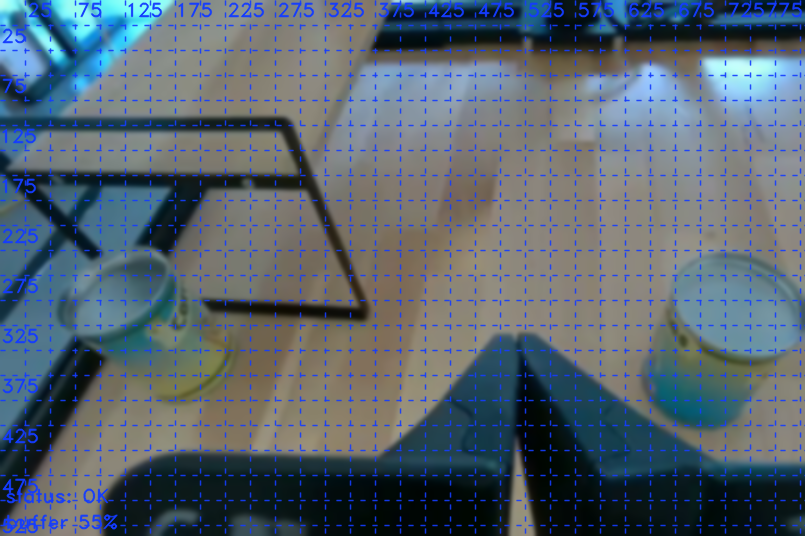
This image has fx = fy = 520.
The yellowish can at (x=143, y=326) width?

6.2 centimeters

